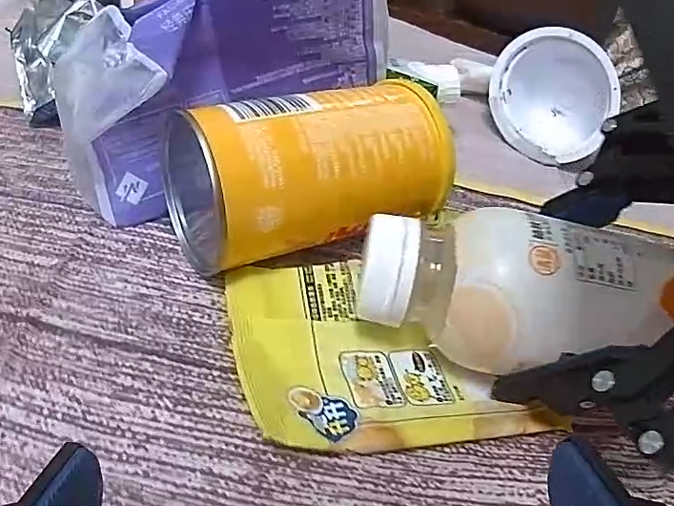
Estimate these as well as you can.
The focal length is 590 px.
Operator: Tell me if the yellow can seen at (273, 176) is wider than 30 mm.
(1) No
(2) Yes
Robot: 2
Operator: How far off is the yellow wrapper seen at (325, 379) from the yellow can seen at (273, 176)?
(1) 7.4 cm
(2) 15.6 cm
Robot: 1
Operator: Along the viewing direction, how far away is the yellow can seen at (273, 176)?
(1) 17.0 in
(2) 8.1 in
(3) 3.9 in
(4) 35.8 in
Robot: 2
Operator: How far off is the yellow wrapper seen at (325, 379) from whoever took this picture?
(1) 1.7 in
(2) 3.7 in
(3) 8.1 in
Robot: 3
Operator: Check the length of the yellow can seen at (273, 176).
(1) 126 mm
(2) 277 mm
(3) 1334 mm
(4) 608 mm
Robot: 1
